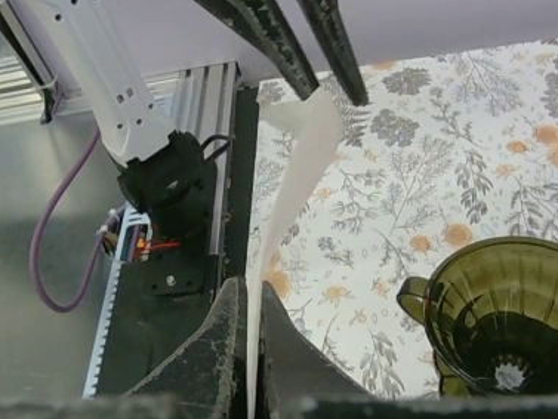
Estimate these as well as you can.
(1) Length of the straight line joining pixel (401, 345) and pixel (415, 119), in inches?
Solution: approximately 12.2 inches
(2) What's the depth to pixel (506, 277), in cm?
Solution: approximately 36.1 centimeters
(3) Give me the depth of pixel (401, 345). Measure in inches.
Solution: approximately 21.4 inches
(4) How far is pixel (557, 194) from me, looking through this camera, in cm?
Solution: approximately 61.8 centimeters
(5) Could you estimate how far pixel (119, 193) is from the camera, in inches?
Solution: approximately 29.5 inches
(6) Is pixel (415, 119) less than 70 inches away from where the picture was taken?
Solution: yes
